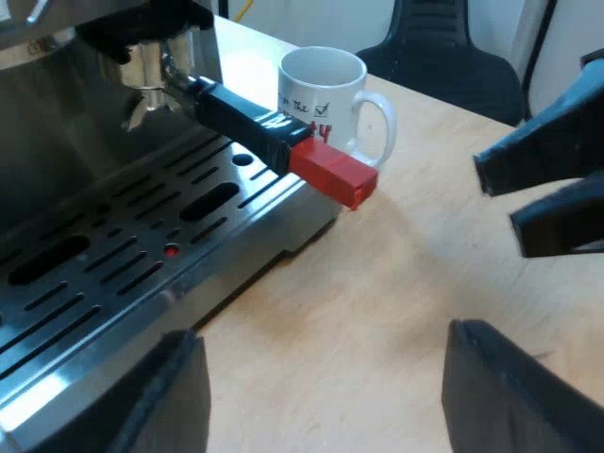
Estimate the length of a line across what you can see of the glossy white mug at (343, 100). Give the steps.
Real span ~ 12.4 cm
Edge pixels: (280, 63), (395, 132)
Span in the image = sqrt((395 - 280)**2 + (132 - 63)**2) = 134 px
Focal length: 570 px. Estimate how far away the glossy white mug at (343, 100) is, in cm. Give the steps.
Depth = focal length * real span / span in the image = 570 * 12.4 / 134 = 52.7 cm
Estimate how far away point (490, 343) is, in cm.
10.2
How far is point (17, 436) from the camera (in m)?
0.290
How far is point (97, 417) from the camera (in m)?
0.083
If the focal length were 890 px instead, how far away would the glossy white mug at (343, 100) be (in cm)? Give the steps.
Depth = focal length * real span / span in the image = 890 * 12.4 / 134 = 82.4 cm
